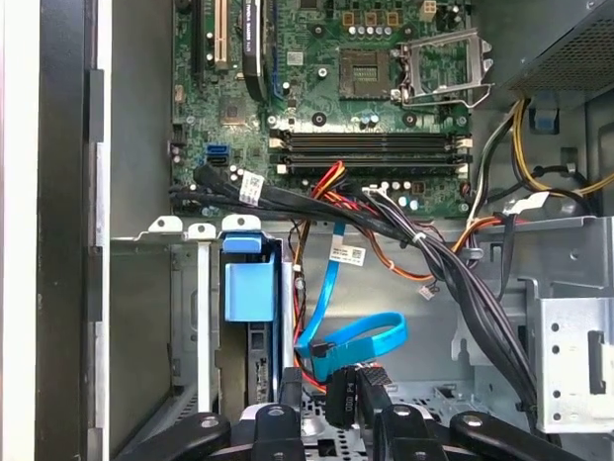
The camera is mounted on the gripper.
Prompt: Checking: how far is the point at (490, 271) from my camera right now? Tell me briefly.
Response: Close to 10.8 in.

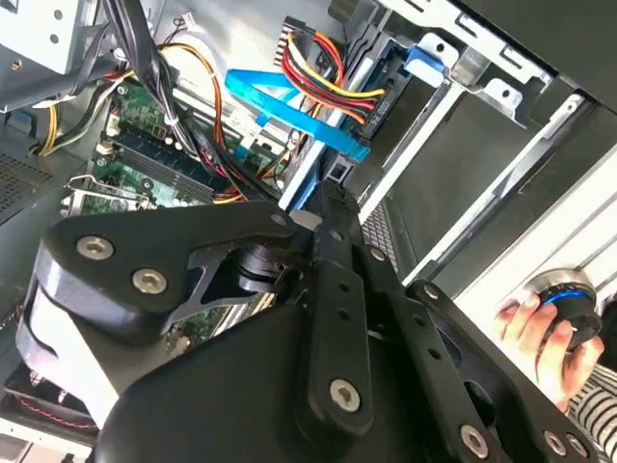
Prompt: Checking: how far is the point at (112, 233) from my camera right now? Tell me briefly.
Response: Close to 3.0 in.

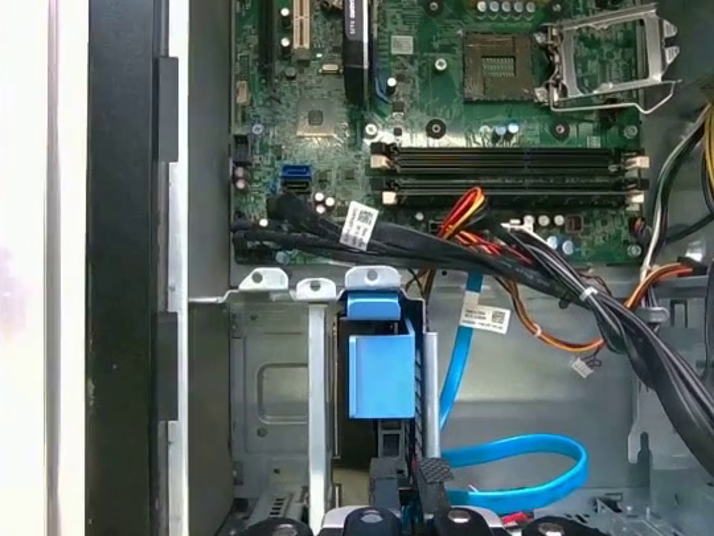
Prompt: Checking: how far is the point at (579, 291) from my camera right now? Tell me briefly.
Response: Close to 9.5 in.

